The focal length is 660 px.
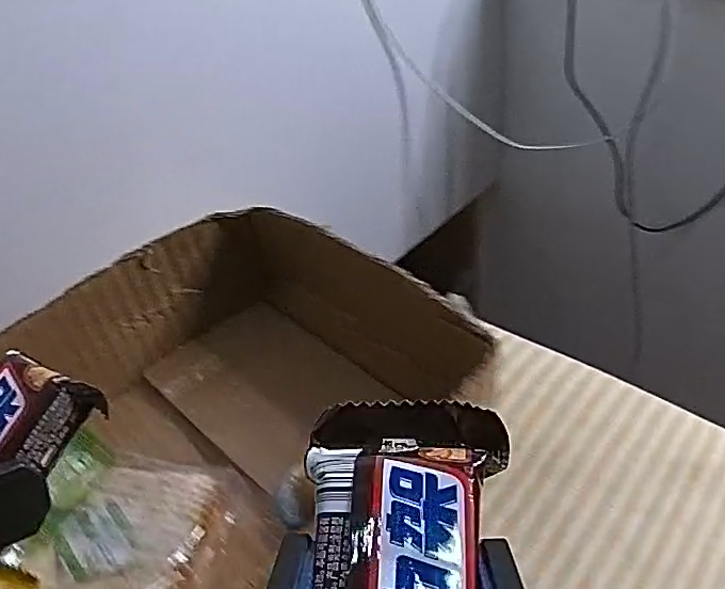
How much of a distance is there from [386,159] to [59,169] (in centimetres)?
28.6

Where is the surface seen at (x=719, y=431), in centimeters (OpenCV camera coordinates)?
(16.0, 5.7, 25.9)

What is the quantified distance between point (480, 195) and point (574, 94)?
17.9 centimetres

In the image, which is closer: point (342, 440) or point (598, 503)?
point (342, 440)

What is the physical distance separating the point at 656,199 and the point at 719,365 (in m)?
0.186

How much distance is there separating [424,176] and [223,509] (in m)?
0.421

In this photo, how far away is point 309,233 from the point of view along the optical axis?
11.74 inches

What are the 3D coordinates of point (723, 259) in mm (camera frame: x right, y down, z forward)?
(334, -42, 548)

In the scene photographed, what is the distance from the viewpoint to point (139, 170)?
0.359 meters

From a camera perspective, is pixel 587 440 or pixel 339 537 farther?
pixel 587 440

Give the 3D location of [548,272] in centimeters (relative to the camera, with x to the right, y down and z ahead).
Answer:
(20.3, -2.7, 70.2)

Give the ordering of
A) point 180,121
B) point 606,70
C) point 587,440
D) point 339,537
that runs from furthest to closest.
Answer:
point 606,70, point 180,121, point 587,440, point 339,537

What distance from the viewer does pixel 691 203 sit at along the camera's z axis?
54.6 centimetres

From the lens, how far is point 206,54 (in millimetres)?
365

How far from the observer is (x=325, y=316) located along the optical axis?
31.9cm

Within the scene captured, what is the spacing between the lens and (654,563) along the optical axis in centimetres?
21.4

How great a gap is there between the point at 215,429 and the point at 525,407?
13.8 centimetres

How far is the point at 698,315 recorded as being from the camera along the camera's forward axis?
0.593 metres

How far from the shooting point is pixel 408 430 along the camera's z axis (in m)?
0.131

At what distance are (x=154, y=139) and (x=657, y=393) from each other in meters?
0.574

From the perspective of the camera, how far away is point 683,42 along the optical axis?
0.473 m

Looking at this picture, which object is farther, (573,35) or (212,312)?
(573,35)

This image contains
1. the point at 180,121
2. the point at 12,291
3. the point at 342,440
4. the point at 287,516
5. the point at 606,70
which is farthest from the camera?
the point at 606,70
